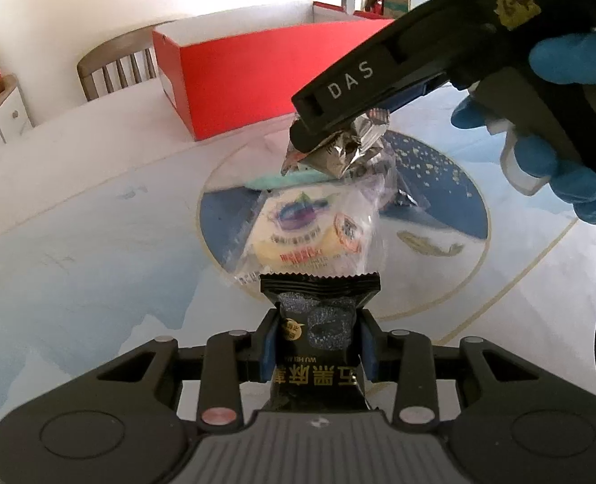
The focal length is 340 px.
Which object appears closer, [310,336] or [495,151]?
[310,336]

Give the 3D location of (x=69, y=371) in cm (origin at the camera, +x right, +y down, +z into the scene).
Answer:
(-14.7, 8.3, 16.3)

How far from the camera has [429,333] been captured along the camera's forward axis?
7.07 inches

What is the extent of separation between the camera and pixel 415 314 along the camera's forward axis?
189mm

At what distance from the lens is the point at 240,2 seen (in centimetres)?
96.7

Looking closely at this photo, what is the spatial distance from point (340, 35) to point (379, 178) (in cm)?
23.0

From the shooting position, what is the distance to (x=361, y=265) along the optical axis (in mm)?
174

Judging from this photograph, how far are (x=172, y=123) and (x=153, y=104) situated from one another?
9.3 cm

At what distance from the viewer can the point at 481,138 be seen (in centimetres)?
33.5

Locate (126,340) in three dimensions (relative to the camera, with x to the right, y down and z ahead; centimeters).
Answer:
(-10.8, 6.2, 18.1)

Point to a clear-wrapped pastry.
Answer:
(304,234)

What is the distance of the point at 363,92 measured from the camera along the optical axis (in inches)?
4.36

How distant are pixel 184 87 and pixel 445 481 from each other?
34.8 cm

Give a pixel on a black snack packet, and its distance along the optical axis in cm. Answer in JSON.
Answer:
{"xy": [318, 333], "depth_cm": 12.1}

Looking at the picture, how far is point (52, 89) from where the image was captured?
2.743 ft

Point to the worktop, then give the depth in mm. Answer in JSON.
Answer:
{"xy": [74, 225], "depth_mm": 257}

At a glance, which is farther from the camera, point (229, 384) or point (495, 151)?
point (495, 151)

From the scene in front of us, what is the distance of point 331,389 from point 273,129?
0.984 ft

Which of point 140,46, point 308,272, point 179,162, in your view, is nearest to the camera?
point 308,272

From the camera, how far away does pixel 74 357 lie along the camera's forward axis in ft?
0.558
